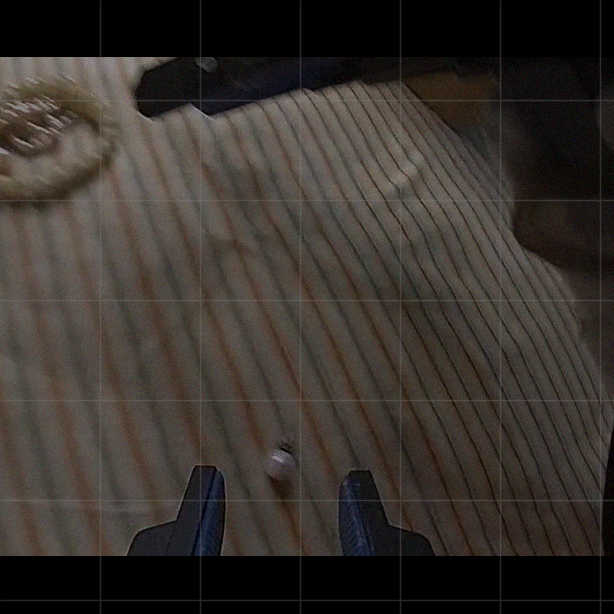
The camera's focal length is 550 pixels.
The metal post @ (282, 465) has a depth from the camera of 6.4 in.
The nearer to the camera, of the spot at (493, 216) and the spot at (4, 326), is the spot at (4, 326).
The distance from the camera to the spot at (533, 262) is 10.1 in.
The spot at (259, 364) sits 7.1 in from the camera.
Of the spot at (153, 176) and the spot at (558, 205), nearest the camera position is the spot at (558, 205).
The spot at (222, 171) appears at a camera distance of 8.4 in.
